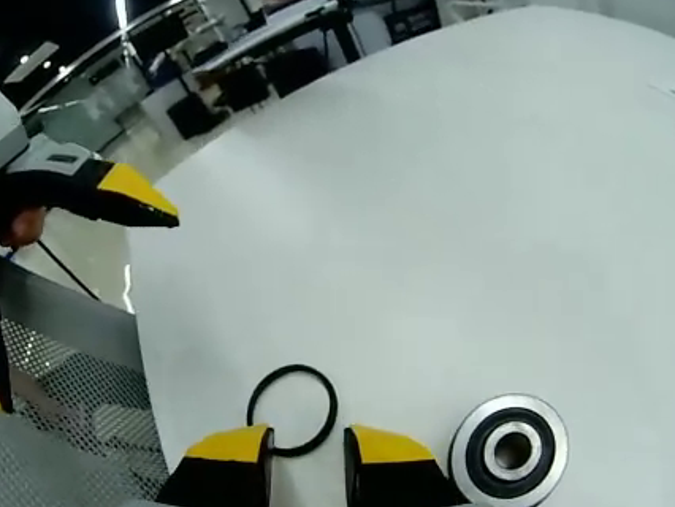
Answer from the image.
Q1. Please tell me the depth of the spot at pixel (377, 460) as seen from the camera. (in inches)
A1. 3.0 inches

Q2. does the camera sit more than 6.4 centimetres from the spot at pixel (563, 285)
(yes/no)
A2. yes

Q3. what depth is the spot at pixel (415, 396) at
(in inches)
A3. 5.0 inches

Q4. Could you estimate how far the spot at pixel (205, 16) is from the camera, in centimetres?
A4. 351.6 centimetres

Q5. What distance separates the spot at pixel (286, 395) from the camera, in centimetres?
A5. 14.5 centimetres

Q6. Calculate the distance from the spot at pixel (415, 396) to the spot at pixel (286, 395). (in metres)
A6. 0.060 metres

